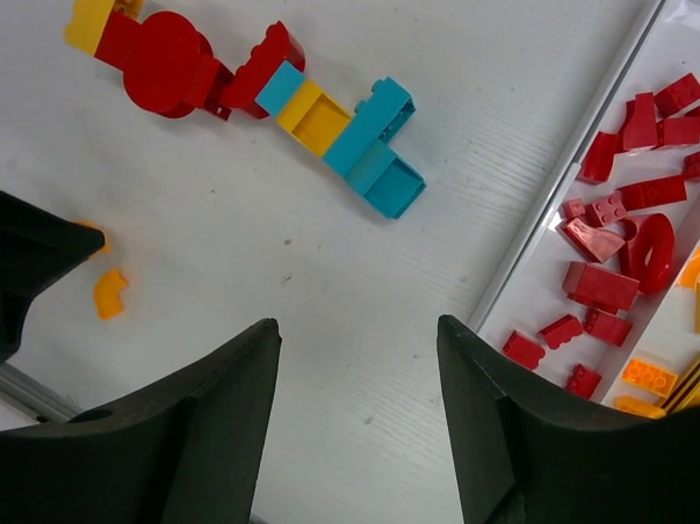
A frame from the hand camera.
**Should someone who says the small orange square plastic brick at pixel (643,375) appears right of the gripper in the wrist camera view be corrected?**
No

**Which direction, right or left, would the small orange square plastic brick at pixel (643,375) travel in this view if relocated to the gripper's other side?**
Left

